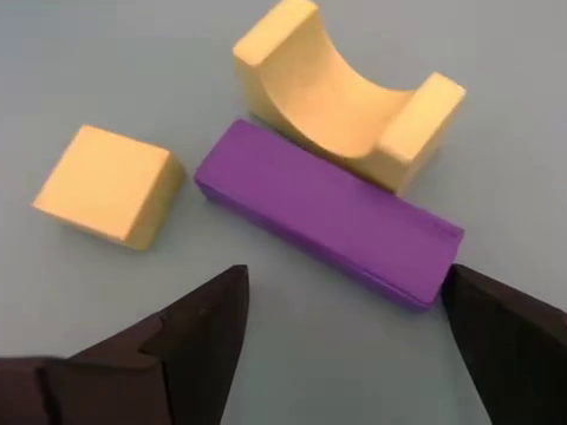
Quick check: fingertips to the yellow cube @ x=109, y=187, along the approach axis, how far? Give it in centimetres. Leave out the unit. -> 0.9
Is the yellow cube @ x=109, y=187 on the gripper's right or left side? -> left
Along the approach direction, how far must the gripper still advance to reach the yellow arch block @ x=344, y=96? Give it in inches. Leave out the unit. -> 1.1
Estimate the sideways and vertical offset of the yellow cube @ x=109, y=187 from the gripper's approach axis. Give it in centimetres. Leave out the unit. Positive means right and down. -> [-6.7, -2.5]
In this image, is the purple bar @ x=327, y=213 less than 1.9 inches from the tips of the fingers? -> Yep
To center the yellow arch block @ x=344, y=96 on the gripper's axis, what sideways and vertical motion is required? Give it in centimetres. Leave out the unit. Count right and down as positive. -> [0.1, -4.8]
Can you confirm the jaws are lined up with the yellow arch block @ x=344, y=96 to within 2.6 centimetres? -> Nope
